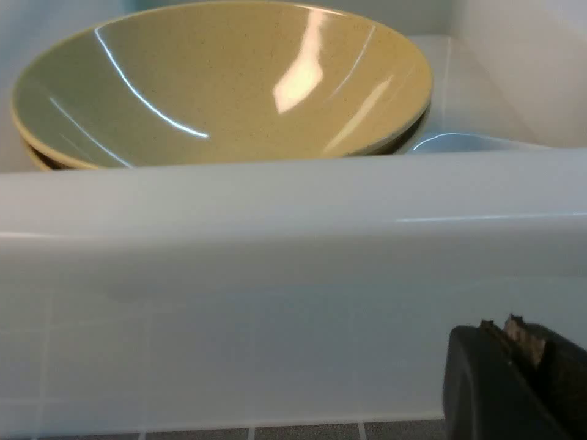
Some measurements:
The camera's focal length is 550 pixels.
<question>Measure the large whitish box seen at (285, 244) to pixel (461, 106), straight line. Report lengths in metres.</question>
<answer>approx. 0.384 metres</answer>
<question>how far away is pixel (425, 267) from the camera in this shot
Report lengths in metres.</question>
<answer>approx. 0.146 metres</answer>
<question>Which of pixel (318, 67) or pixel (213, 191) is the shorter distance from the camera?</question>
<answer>pixel (213, 191)</answer>
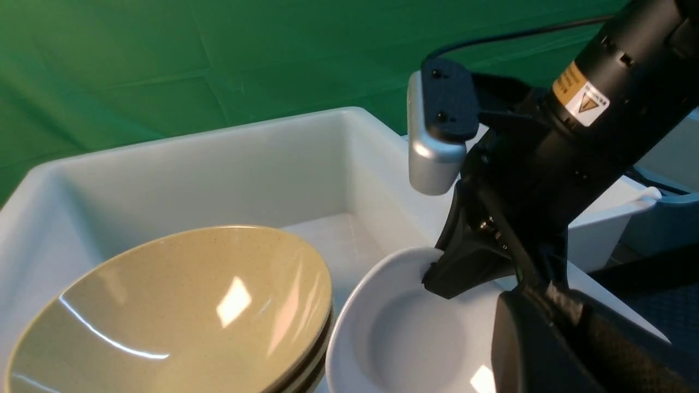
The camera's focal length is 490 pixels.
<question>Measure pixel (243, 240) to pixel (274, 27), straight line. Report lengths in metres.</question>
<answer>approx. 0.322 metres</answer>
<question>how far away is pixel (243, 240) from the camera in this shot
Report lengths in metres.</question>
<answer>approx. 0.446 metres</answer>
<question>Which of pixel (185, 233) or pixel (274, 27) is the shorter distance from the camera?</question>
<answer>pixel (185, 233)</answer>
